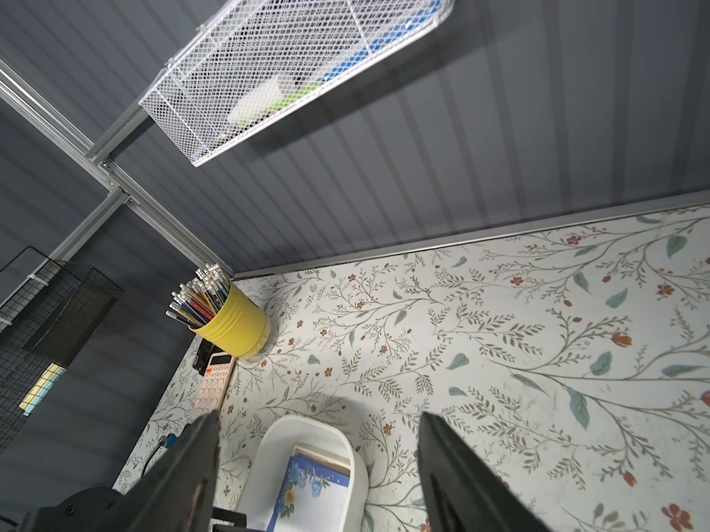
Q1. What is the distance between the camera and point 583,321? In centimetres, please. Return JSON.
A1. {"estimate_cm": 40}

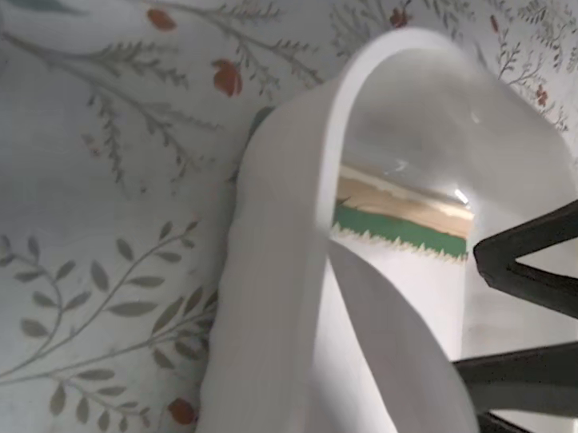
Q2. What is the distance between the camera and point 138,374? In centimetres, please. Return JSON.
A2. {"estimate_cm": 18}

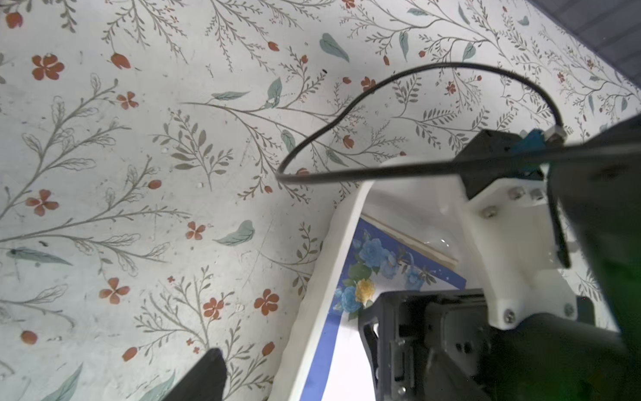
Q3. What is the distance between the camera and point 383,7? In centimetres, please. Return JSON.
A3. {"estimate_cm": 29}

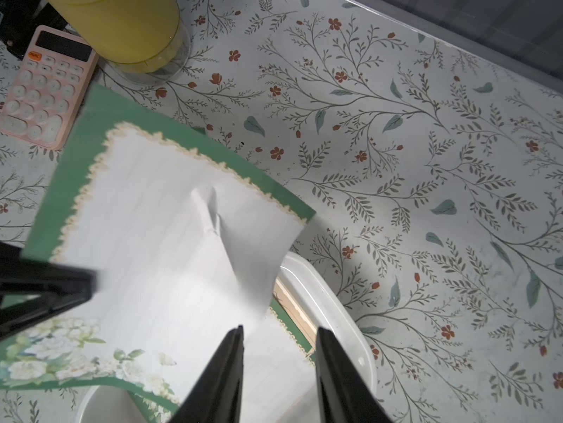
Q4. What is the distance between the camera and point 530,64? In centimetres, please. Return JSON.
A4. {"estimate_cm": 34}

